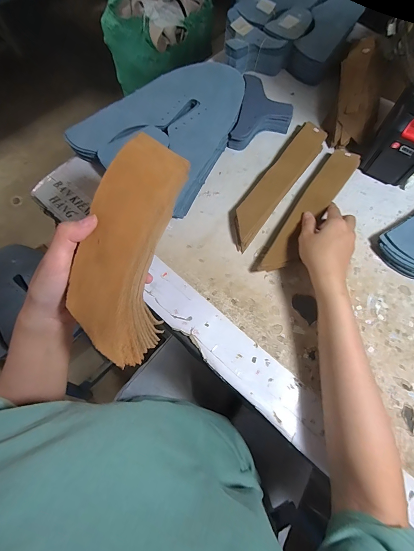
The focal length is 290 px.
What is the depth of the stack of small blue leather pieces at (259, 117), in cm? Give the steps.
Edge pixels: (256, 76), (237, 151)
Physical span ≈ 13.0 cm
Span in the image = √((256 − 237)² + (151 − 76)²) = 77 px
Distance from the camera = focal length × physical span ÷ span in the image = 290 × 13.0 ÷ 77 = 49.0 cm
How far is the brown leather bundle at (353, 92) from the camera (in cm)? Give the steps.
Edge pixels: (372, 36), (340, 148)
Physical span ≈ 19.1 cm
Span in the image = √((372 − 340)² + (148 − 36)²) = 116 px
Distance from the camera = focal length × physical span ÷ span in the image = 290 × 19.1 ÷ 116 = 47.8 cm
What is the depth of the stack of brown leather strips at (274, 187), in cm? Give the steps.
Edge pixels: (321, 129), (236, 240)
Physical span ≈ 21.3 cm
Span in the image = √((321 − 236)² + (240 − 129)²) = 140 px
Distance from the camera = focal length × physical span ÷ span in the image = 290 × 21.3 ÷ 140 = 44.1 cm
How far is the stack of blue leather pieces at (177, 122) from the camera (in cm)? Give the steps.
Edge pixels: (66, 140), (242, 76)
Physical span ≈ 30.1 cm
Span in the image = √((242 − 66)² + (140 − 76)²) = 187 px
Distance from the camera = focal length × physical span ÷ span in the image = 290 × 30.1 ÷ 187 = 46.7 cm
